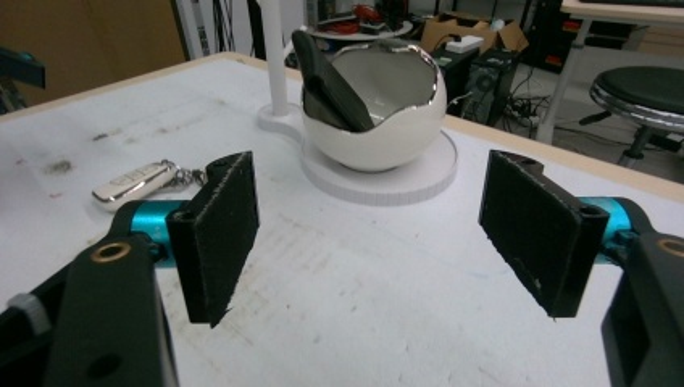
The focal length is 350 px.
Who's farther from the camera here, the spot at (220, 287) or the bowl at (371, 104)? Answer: The bowl at (371, 104) is more distant.
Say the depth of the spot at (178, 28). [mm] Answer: That's 1900mm.
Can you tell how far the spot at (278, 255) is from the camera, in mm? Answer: Estimated at 274mm.
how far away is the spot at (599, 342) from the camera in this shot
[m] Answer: The spot at (599, 342) sits about 0.217m away.
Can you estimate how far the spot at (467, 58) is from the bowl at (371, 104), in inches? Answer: It comes to 56.0in.
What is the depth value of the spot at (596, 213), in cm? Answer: I'd estimate 7.4cm.
